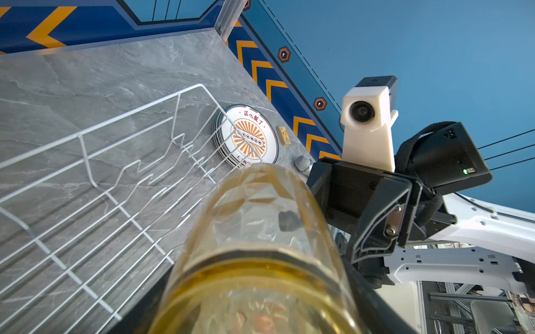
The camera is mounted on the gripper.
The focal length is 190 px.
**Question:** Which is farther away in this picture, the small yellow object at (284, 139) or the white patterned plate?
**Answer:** The small yellow object.

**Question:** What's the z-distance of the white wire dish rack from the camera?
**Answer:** 277 mm.

